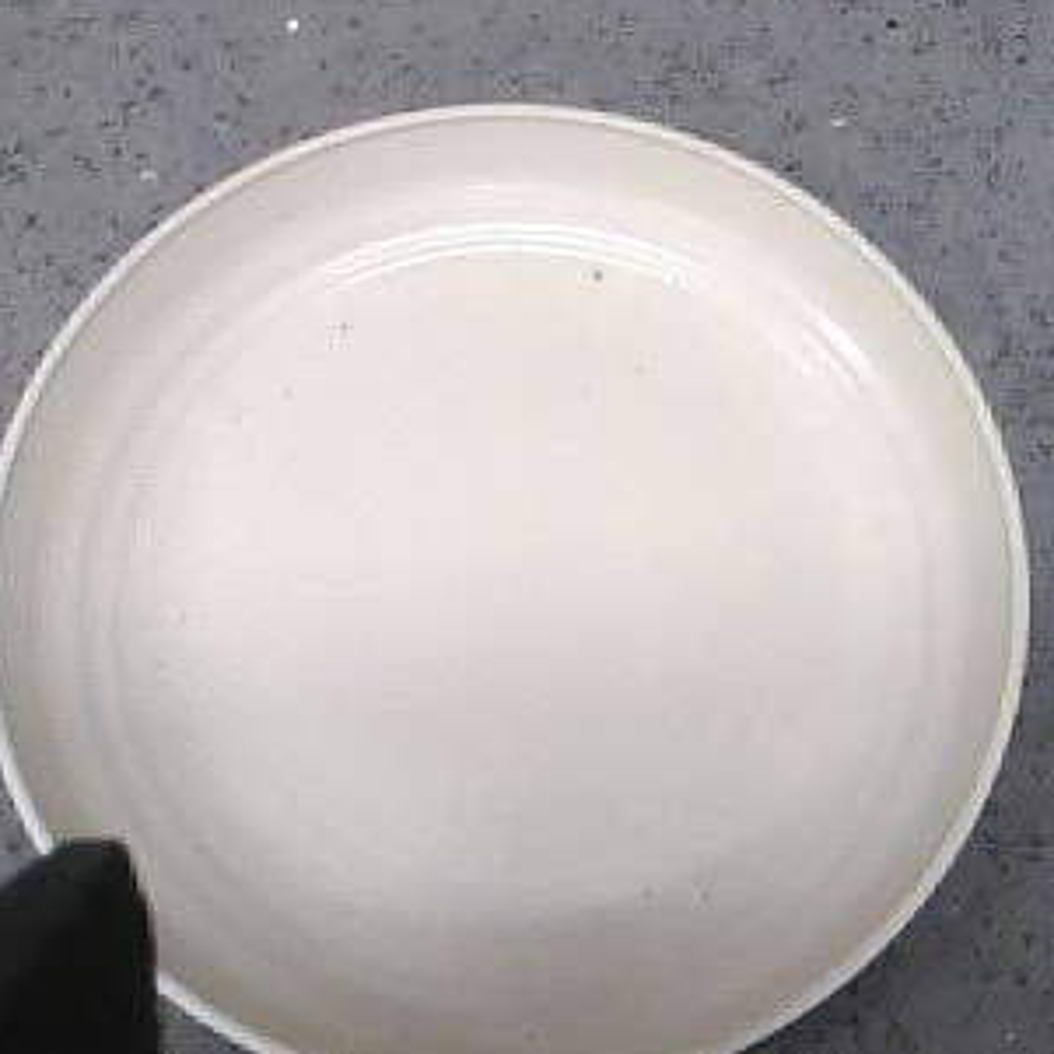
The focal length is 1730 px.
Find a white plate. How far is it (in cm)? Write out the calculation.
Pixel: (502, 565)
Edge pixels: (175, 218), (839, 986)
Span in pixels = √((839 − 175)² + (986 − 218)²) = 1015 px
Real span ≈ 19.7 cm
Depth = focal length × real span ÷ span in pixels = 1730 × 19.7 ÷ 1015 = 33.6 cm
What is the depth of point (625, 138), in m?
0.36
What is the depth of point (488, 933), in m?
0.32
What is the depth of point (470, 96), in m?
0.39
